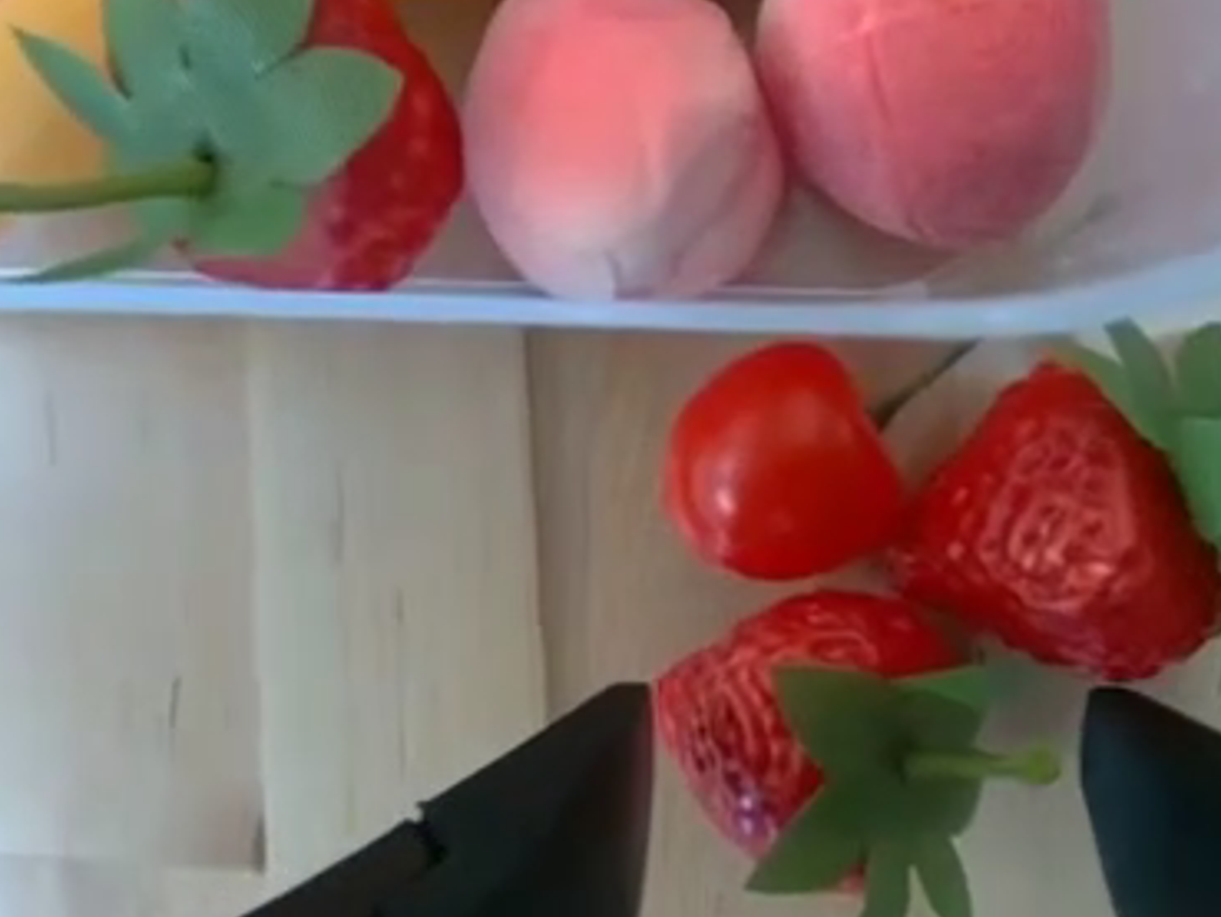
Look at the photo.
Input: Would the larger strawberry at pixel (x=1063, y=534) have to shift to the right or to the left to be centred horizontally in the shot?
Output: Left.
Input: Based on the image, is the small round red fruit at pixel (x=782, y=461) more than 1 cm across?
Output: Yes.
Input: In this image, would the small round red fruit at pixel (x=782, y=461) be right or left of the larger strawberry at pixel (x=1063, y=534)?
Output: Left.
